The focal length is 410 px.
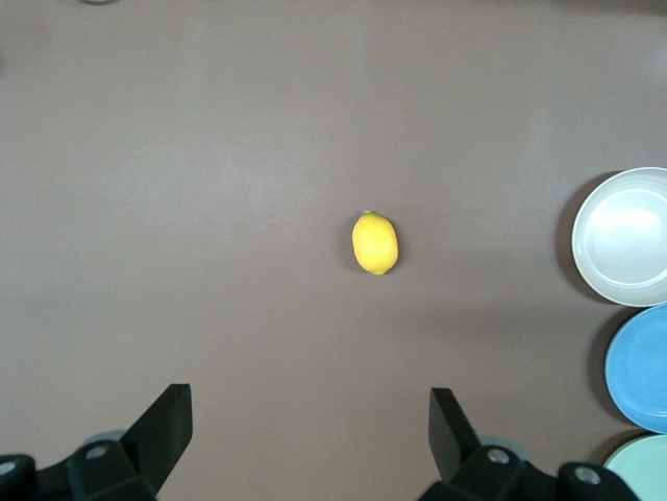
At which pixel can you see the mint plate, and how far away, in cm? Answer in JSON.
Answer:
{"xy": [640, 470], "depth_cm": 60.7}

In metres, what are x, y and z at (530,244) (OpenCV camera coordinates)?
(0.289, -0.015, 0.599)

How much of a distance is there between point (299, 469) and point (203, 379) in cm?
21.3

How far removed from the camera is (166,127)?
0.618 m

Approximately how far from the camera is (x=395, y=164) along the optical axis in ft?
1.974

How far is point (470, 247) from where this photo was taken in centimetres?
60.5

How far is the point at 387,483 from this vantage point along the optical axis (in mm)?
646

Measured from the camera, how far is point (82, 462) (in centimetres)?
10.0

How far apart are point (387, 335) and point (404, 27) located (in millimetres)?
457

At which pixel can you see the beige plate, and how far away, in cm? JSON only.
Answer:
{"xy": [625, 234], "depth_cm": 57.8}

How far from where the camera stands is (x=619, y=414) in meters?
0.613

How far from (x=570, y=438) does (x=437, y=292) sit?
0.310 metres

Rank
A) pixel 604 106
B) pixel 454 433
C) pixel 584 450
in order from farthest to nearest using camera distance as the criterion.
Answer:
pixel 584 450 → pixel 604 106 → pixel 454 433

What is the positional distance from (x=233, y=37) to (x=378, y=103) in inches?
9.43

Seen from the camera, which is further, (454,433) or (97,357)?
(97,357)

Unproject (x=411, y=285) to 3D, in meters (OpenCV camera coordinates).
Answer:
(0.113, 0.046, 0.616)

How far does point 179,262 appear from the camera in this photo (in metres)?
0.635

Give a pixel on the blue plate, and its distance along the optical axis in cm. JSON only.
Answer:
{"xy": [640, 370], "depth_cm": 59.6}

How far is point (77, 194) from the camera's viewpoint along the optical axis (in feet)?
2.088

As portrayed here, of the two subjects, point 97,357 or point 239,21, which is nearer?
point 239,21
